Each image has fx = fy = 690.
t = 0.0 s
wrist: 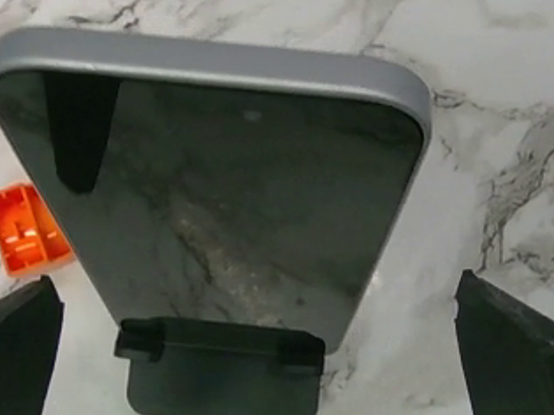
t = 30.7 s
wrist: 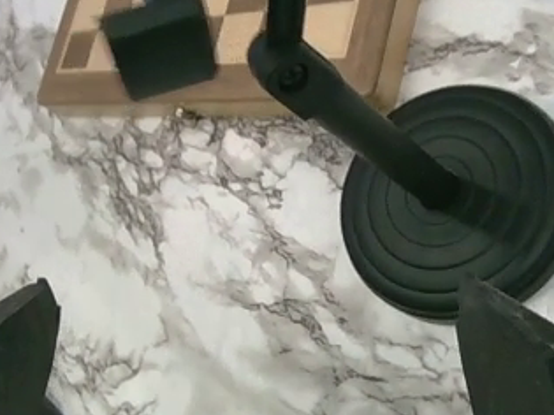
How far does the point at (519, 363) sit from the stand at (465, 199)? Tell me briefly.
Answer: Best guess: 20.2 cm.
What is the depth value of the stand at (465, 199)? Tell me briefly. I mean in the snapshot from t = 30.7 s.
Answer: Approximately 30.4 cm.
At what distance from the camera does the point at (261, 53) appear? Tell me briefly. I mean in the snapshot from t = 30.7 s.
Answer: Approximately 20.8 cm.
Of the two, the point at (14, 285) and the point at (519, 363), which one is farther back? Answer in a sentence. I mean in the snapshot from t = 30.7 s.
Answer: The more distant is the point at (14, 285).
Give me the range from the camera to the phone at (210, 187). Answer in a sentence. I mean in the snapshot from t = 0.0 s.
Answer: It's 12.8 cm away.
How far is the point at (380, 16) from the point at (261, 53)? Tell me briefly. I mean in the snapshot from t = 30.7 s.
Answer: Straight line: 16.1 cm.
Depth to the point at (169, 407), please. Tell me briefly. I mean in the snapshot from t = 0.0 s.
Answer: About 25.3 cm from the camera.
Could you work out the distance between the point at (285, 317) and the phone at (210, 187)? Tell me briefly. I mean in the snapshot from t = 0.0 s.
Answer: Looks like 7.7 cm.
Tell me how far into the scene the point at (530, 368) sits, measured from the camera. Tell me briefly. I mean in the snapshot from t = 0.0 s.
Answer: About 10.5 cm.
